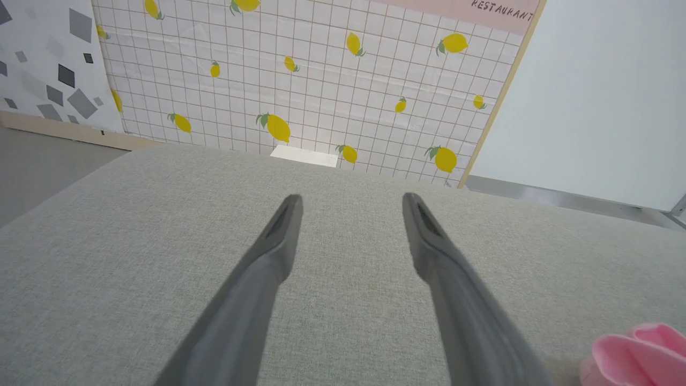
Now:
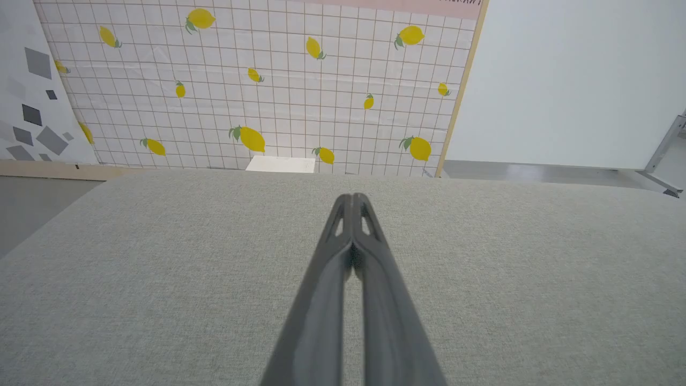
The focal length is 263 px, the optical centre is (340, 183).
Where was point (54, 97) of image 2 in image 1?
[91, 61]
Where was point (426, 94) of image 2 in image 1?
[461, 104]
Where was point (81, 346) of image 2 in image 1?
[105, 318]
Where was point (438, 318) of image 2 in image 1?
hidden
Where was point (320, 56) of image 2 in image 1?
[359, 52]
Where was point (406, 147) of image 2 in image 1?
[432, 156]
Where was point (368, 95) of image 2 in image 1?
[402, 99]
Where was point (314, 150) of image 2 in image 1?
[338, 147]
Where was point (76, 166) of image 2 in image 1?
[101, 132]
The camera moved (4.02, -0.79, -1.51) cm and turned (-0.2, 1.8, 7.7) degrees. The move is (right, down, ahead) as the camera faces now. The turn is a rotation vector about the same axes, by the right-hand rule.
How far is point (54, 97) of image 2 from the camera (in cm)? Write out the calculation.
Same point in image 1: (91, 61)
Lens distortion: too large to triangulate
Estimated depth ≈ 80.5 cm
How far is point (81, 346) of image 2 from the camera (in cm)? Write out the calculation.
Same point in image 1: (105, 318)
Lens distortion: too large to triangulate
Estimated depth ≈ 18.8 cm
